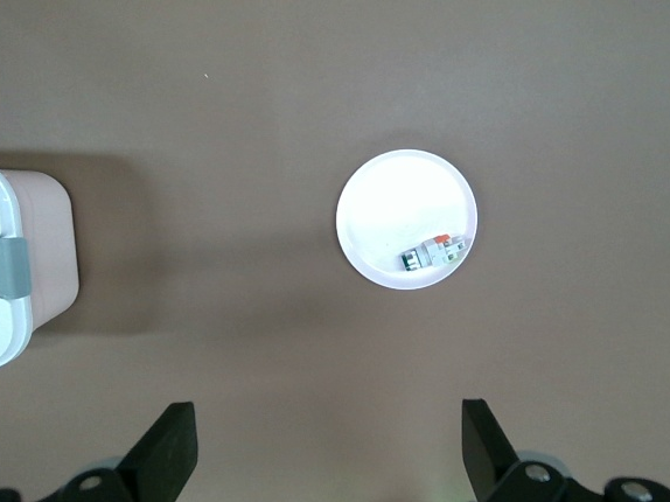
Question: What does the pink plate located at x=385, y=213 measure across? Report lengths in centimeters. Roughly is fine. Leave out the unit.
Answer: 19

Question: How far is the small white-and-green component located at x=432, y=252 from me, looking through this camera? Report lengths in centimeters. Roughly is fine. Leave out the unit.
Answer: 59

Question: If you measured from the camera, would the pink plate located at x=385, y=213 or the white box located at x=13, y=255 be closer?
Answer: white box

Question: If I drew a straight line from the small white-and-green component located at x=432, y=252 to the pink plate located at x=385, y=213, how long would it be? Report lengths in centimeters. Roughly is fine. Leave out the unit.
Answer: 8

